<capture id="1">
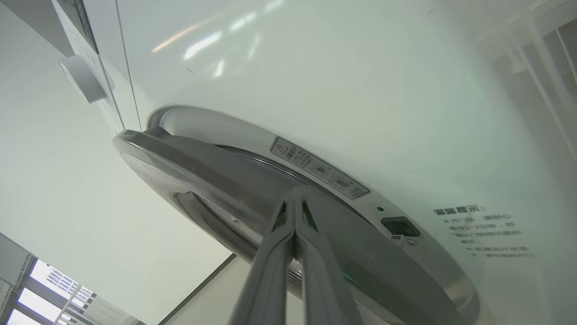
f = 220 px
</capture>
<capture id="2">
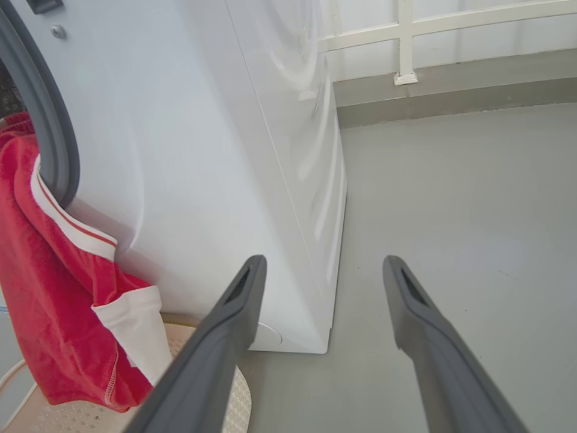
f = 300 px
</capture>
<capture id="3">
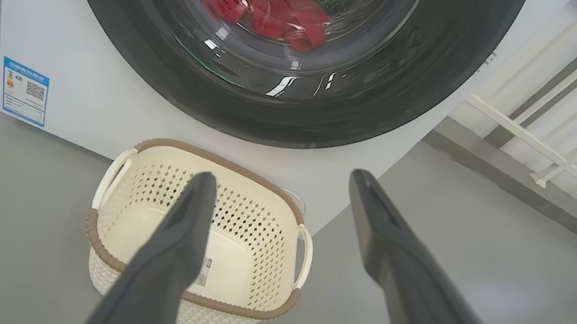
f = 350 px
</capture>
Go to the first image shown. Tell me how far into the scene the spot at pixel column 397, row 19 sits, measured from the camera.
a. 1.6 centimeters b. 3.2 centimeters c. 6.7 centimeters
c.
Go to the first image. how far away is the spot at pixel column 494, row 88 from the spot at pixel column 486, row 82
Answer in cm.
0.3 centimeters
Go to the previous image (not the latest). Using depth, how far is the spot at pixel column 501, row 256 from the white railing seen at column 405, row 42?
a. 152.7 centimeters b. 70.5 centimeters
b.
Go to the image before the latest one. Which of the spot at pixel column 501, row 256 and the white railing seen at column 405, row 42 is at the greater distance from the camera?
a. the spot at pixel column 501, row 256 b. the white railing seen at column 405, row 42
b.
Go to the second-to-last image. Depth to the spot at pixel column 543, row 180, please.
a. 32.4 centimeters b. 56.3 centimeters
b.
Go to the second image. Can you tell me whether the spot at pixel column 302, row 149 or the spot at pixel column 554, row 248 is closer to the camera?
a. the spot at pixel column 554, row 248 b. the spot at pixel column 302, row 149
b.
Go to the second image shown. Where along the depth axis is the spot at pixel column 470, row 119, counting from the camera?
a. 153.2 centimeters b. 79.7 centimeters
b.
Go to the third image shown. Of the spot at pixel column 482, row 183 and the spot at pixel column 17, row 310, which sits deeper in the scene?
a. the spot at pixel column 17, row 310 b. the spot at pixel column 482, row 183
b.
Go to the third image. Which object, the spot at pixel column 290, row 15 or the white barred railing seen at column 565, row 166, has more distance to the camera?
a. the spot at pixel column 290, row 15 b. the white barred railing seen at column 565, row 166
b.
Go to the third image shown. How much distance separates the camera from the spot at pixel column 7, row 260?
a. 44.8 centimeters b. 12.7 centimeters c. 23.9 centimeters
a.
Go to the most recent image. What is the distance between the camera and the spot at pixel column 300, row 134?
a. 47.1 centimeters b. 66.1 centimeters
a.
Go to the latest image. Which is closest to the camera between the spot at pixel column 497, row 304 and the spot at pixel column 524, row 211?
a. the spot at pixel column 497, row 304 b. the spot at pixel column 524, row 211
a.
